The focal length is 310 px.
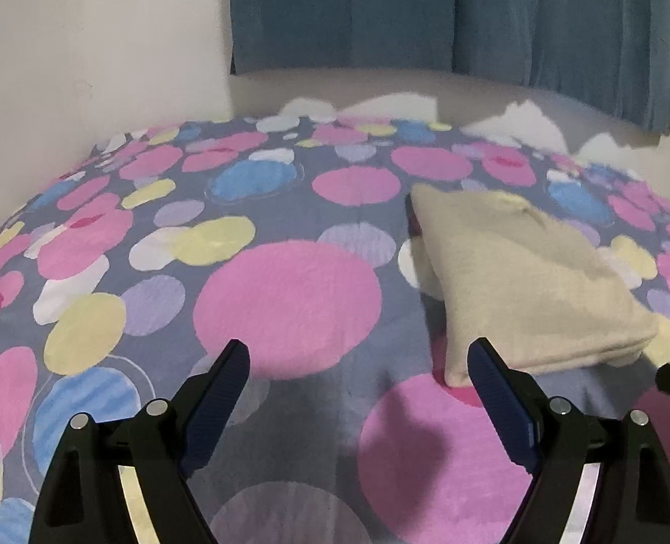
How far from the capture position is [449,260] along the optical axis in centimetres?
23.4

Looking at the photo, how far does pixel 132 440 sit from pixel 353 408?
0.14 m

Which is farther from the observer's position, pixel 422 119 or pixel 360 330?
pixel 422 119

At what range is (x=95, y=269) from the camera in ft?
0.93

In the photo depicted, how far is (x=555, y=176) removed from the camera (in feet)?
1.65

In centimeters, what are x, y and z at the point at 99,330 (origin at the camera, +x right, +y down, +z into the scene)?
(-21.4, 5.5, 21.8)

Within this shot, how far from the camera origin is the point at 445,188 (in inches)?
17.28

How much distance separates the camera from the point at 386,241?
33.5cm

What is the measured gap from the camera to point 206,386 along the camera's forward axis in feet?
0.27

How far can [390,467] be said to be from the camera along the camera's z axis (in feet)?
0.48

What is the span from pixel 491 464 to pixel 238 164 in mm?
549

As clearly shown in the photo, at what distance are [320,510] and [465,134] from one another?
79.1 centimetres

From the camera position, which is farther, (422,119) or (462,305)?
(422,119)

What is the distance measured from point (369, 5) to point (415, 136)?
33.6 centimetres

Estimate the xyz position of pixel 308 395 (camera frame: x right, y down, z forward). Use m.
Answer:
(-0.018, 0.078, 0.186)

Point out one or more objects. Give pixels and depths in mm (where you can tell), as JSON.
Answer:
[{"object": "bedspread", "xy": [285, 295], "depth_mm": 265}, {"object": "white wall", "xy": [102, 46]}]

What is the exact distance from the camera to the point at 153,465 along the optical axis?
5.0 centimetres

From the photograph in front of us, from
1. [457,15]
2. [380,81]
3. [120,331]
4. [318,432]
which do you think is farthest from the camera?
[380,81]
